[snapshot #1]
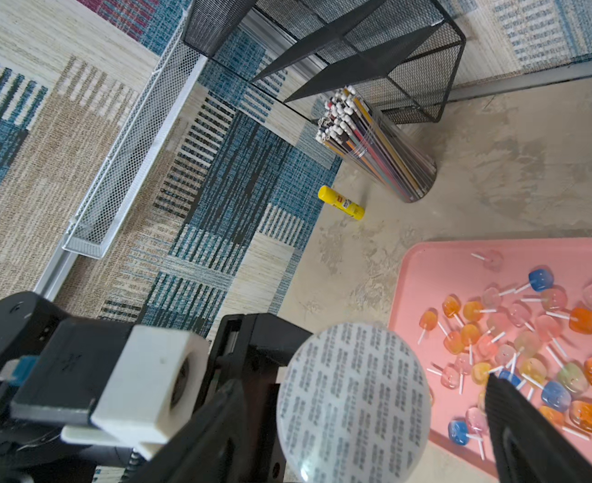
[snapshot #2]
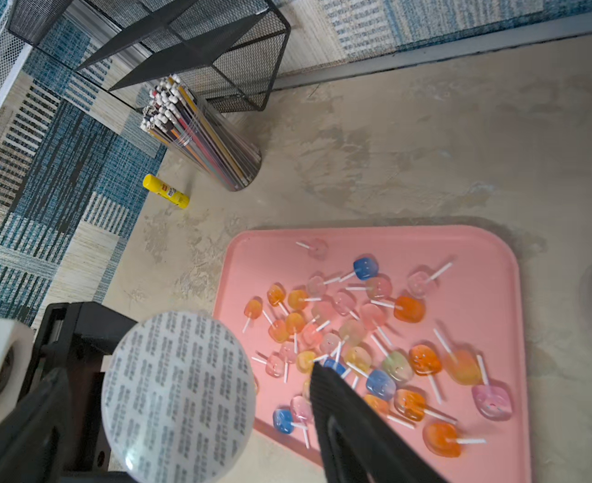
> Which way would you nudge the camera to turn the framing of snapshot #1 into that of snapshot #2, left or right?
right
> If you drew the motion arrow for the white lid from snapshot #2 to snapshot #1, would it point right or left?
right
